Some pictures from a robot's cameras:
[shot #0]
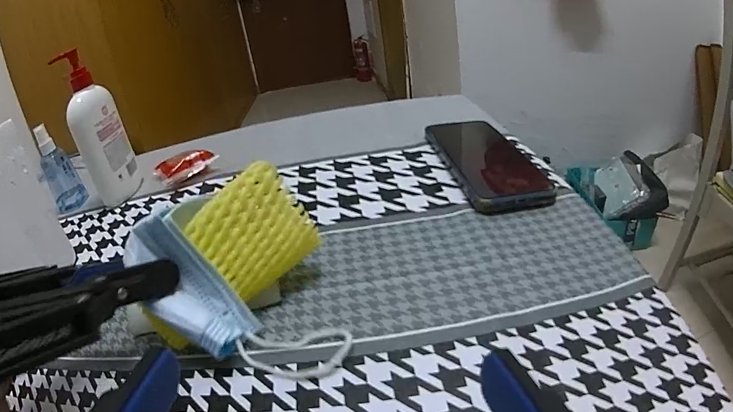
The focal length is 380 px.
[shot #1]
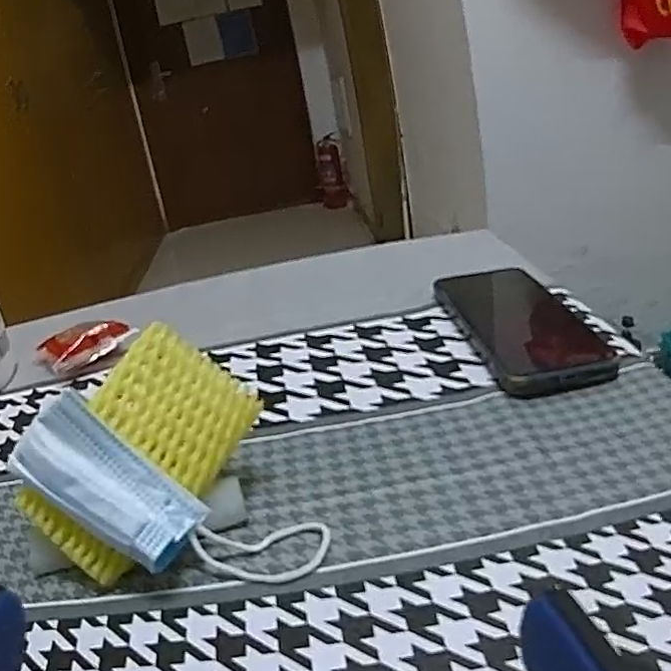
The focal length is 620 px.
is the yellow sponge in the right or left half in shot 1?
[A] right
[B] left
B
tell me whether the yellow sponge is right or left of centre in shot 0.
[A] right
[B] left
B
